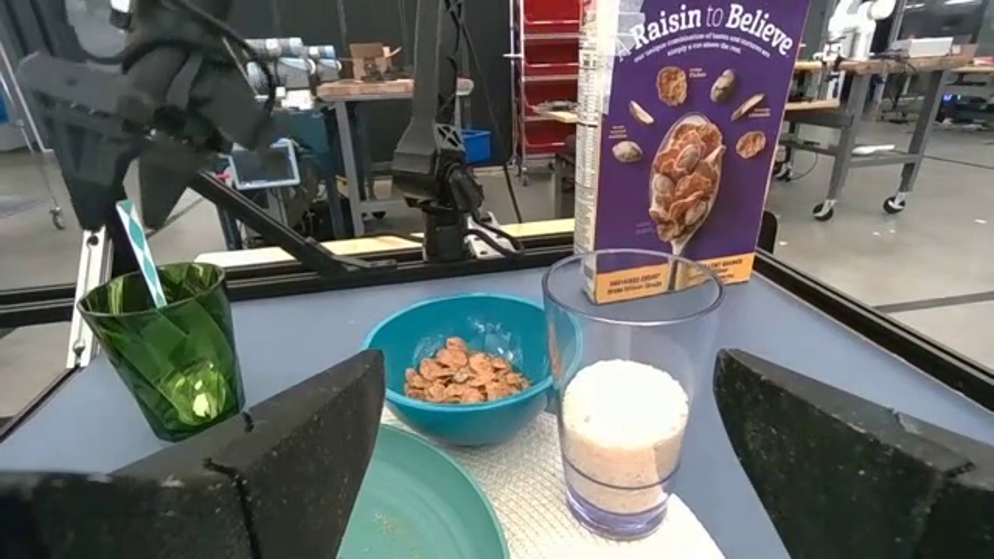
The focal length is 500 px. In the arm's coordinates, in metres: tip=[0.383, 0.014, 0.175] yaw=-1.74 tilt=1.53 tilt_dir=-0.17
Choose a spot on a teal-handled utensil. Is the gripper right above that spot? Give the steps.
Teal-handled utensil: pixel (126, 208)
Going straight down, the gripper lands: below the image
Gap right in the image ≈ -0.279 m
Gap up in the image ≈ 0.255 m
Image right, in the arm's axes = (cos(yaw), sin(yaw)) = (cos(-1.74), sin(-1.74)) = (-0.168, -0.986)
Image up, in the arm's axes = (-sin(yaw), cos(yaw)) = (0.986, -0.168)
Move = gap right × image right + gap up × image up = -0.279 × (-0.168, -0.986) + 0.255 × (0.986, -0.168) = (0.298, 0.232) m
Goal = tip + move = (0.383, 0.014) + (0.298, 0.232) = (0.681, 0.246) m
Length of the move = √(0.298² + 0.232²) = 0.378 m
Lined up (within 0.02 m)? 0.378 ≥ 0.02, so no
